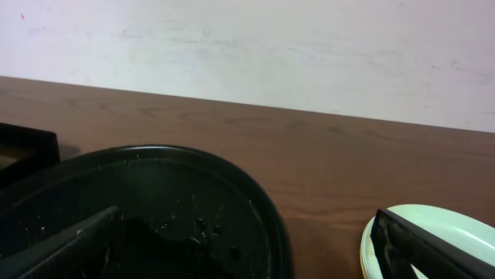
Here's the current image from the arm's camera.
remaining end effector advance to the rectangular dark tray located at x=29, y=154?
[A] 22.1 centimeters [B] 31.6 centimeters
A
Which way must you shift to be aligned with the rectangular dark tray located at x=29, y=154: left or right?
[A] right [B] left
B
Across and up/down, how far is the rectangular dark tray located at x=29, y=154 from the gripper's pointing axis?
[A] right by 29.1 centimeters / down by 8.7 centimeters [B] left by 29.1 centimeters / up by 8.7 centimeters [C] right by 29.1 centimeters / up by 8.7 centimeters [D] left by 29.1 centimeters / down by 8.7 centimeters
D
